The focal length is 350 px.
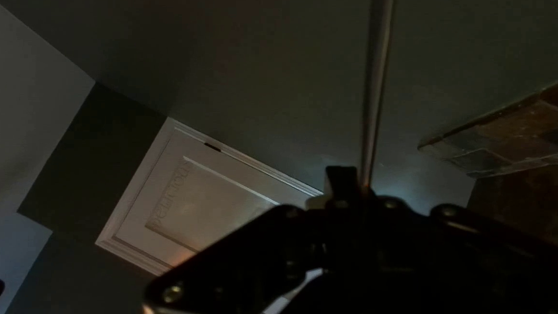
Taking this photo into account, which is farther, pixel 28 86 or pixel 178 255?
pixel 178 255

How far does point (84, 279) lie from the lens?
1781 mm

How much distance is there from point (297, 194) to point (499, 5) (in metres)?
1.503

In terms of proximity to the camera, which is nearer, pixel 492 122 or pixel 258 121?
pixel 492 122

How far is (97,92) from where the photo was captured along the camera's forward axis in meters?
1.756

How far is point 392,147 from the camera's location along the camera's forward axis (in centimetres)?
68.5

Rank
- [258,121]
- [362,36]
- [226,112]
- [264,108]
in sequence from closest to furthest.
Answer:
[362,36] < [264,108] < [258,121] < [226,112]

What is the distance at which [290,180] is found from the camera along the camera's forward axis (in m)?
1.742

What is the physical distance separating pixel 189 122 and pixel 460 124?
1321mm

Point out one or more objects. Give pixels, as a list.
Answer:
- spoon [376, 81]

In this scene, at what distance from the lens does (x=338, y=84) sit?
0.543 metres

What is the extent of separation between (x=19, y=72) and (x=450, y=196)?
1.520m

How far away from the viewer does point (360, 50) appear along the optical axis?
1.388 feet

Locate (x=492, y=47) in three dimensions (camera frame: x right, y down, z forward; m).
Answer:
(0.190, -0.098, 0.315)

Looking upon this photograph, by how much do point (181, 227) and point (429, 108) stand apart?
145.7 cm

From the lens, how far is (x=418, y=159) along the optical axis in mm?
673

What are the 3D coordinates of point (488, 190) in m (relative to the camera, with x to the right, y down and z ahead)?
(0.327, 0.052, 0.555)

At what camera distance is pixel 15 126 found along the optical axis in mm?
1426
